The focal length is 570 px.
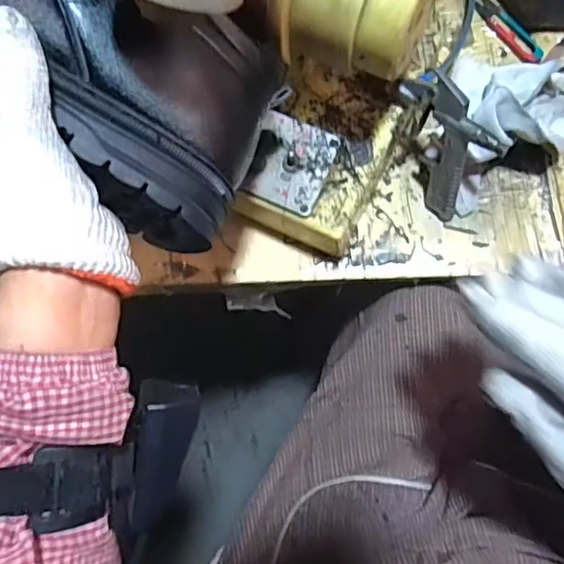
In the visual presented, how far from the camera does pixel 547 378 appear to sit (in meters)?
0.260

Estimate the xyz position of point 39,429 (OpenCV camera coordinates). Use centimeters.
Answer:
(-9.7, 5.9, 25.1)

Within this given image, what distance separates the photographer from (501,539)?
1.250 ft

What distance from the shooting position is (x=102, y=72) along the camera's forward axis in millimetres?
290

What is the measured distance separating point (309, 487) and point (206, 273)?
18.9cm

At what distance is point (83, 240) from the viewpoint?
257 mm

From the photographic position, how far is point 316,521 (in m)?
0.428

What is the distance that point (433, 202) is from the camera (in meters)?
0.478

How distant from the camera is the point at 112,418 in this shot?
0.268 m

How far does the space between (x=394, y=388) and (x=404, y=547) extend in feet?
0.366

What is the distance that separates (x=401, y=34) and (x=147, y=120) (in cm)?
16.0

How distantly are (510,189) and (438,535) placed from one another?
28.6cm

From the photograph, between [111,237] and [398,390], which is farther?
[398,390]

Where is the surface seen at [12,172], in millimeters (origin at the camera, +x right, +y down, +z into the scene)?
(-114, -48, 255)

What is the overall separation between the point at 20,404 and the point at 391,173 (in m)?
0.356

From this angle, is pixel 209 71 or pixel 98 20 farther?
pixel 209 71

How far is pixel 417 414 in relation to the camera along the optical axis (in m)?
0.451

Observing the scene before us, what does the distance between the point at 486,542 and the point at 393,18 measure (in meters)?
0.338

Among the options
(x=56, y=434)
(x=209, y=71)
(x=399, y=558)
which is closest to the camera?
(x=56, y=434)

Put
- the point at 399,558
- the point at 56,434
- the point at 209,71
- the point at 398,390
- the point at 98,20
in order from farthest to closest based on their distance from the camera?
the point at 398,390, the point at 399,558, the point at 209,71, the point at 98,20, the point at 56,434

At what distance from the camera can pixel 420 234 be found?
0.483 meters

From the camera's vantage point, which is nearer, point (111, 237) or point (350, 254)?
point (111, 237)

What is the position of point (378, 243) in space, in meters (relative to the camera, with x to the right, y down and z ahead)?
(0.084, -0.034, 0.484)
